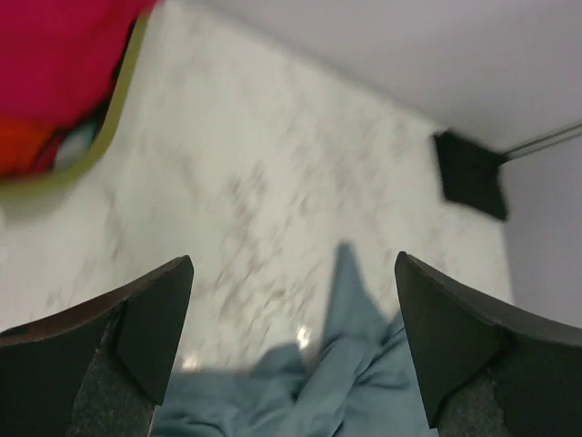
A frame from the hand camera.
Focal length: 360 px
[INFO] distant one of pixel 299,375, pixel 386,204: pixel 386,204
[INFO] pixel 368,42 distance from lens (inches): 23.3
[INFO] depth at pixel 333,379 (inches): 19.4
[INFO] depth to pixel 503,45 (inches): 23.5
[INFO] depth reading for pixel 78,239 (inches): 14.5
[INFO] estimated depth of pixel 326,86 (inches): 25.1
